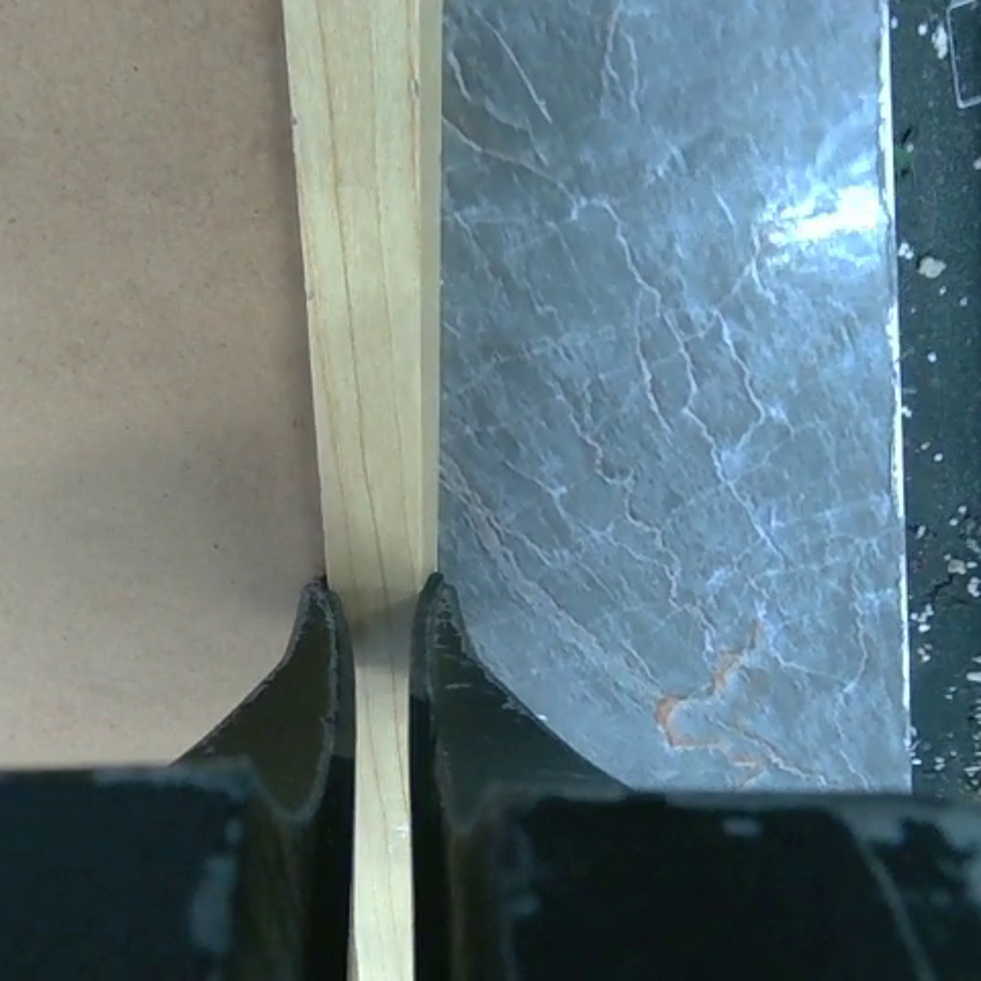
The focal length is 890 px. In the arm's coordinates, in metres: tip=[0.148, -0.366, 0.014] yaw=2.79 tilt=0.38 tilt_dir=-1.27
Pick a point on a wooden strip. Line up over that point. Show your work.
Wooden strip: pixel (360, 45)
Where the gripper would land: (400, 576)
Error right in the image ≈ -0.003 m
Error up in the image ≈ 0.084 m
Image right, in the arm's axes = (cos(yaw), sin(yaw)) = (cos(2.79), sin(2.79)) = (-0.939, 0.344)
Image up, in the arm's axes = (-sin(yaw), cos(yaw)) = (-0.344, -0.939)
Move = error right × image right + error up × image up = -0.003 × (-0.939, 0.344) + 0.084 × (-0.344, -0.939) = (-0.026, -0.080) m
Goal = tip + move = (0.148, -0.366) + (-0.026, -0.080) = (0.122, -0.446) m
Distance to move = √((-0.026)² + (-0.080)²) = 0.084 m
Lined up before moving (within 0.02 m)? 0.084 ≥ 0.02, so no
